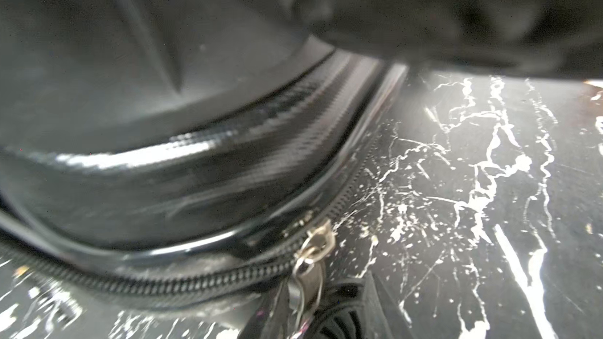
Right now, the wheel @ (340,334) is 3.3 centimetres from the gripper tips.
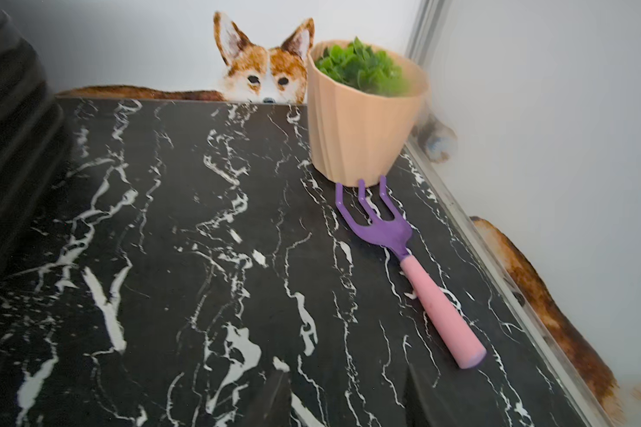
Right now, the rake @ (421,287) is 19.3 centimetres from the gripper tips.
